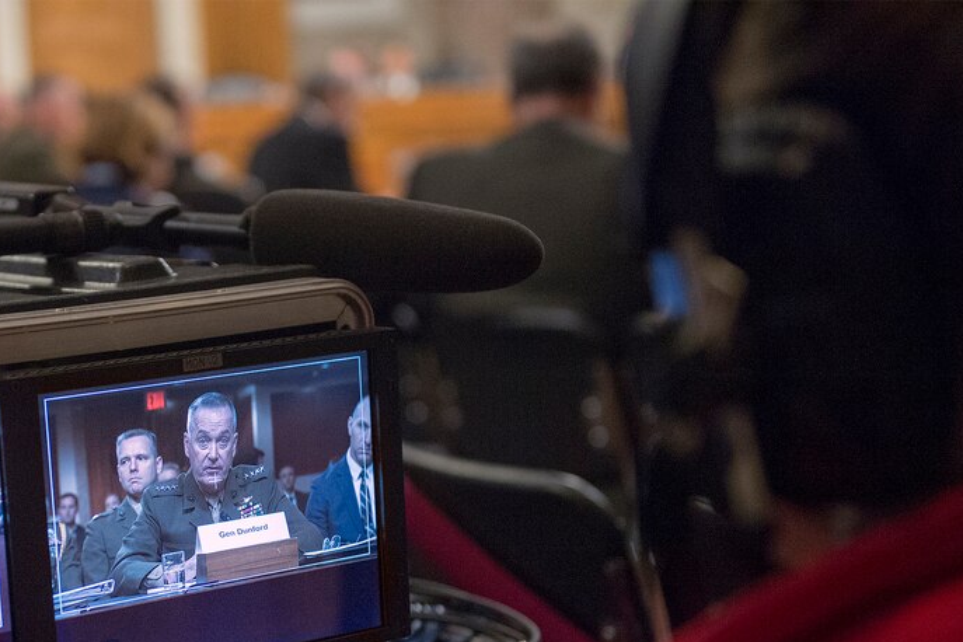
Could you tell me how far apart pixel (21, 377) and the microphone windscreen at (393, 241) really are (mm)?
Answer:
228 mm
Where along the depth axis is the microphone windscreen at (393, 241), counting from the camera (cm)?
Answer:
131.5 cm
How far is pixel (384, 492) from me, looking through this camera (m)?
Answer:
1.295 m
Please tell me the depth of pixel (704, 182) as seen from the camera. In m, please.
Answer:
0.876 m
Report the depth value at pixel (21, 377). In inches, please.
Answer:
46.4 in
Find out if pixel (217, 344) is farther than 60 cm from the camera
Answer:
Yes
